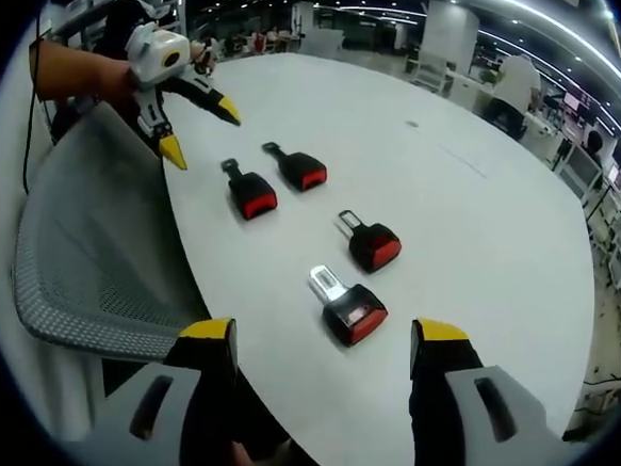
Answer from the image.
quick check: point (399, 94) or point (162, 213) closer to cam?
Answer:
point (162, 213)
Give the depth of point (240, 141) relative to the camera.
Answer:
43.2 centimetres
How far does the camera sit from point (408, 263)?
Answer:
27.1 centimetres
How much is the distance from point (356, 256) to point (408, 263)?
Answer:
7.4 centimetres
